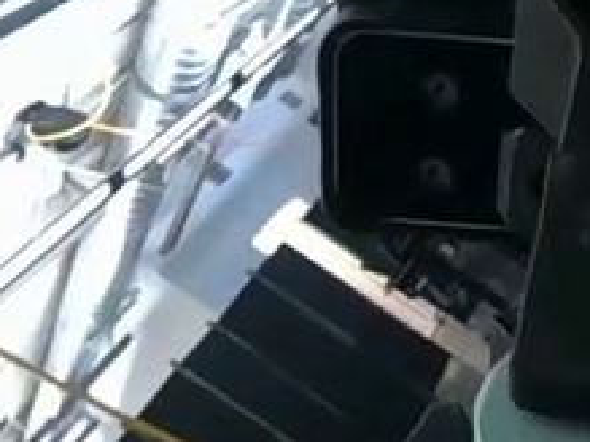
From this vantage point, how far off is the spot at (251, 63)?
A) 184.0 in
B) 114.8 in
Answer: A
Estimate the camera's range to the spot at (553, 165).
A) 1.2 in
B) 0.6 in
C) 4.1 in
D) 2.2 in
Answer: C
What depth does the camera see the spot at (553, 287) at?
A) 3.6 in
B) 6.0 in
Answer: A
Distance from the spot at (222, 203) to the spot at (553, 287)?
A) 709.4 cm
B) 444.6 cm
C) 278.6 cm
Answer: B
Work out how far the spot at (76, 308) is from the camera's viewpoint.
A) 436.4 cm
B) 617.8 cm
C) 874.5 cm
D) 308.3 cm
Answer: A
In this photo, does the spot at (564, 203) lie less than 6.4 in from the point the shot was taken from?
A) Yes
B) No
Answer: A
